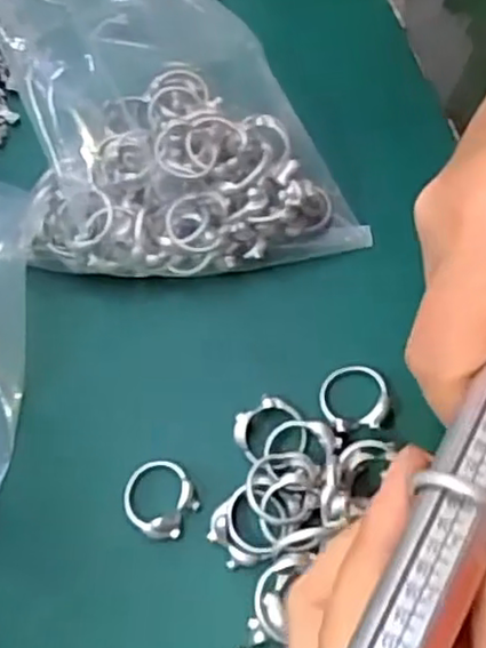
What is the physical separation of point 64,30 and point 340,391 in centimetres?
20.2

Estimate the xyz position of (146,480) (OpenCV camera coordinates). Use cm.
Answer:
(-3.3, 5.3, 27.2)

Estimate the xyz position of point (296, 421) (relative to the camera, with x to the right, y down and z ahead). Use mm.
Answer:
(19, 33, 268)

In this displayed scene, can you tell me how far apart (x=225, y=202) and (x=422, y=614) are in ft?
0.556

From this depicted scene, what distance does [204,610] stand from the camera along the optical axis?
25.9 cm

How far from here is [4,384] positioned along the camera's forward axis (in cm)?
28.4

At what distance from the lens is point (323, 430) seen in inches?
10.34

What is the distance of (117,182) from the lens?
29.0 centimetres

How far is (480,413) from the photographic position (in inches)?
6.86

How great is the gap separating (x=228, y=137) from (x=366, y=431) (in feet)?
0.403

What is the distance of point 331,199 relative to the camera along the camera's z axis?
0.977 feet

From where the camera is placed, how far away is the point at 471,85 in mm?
771

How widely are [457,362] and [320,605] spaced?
0.066 meters

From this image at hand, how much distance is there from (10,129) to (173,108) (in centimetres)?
7.4

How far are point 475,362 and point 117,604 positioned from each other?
14.9cm

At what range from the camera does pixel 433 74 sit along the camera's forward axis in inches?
30.26

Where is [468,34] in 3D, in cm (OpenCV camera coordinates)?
(22.9, -29.4, 74.7)

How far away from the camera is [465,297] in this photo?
18.0 cm
